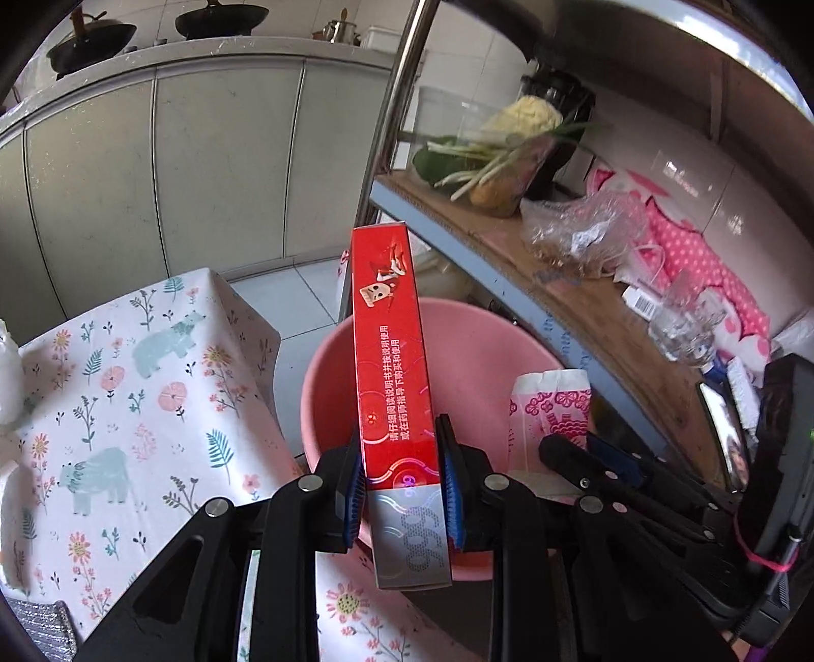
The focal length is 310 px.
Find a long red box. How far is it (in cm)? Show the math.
Location: (392, 357)
Endpoints: (358, 412), (431, 404)
Size in the image = sqrt((431 - 358)**2 + (412 - 404)**2) = 73 px
True size ~ 2.4 cm
Distance = focal length * true size / size in the image = 310 * 2.4 / 73 = 10.2 cm
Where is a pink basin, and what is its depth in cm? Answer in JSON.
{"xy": [468, 326], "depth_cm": 28.6}
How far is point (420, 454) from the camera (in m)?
0.094
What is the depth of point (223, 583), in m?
0.044
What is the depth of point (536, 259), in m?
0.338
